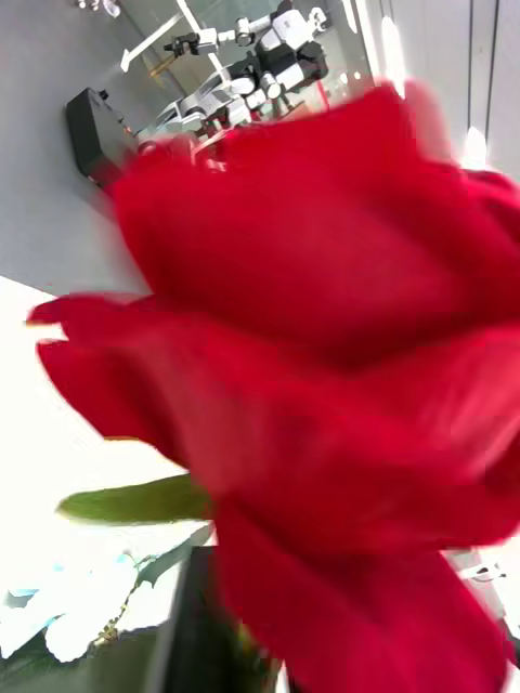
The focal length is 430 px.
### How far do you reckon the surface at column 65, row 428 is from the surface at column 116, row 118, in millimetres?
about 2802mm

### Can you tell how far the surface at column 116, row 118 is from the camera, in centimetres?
about 267.8cm

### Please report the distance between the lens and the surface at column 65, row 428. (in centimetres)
about 44.2cm

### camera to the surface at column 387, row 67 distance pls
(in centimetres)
about 502.9cm

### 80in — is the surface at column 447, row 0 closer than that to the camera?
nope

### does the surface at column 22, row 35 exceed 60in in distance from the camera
yep

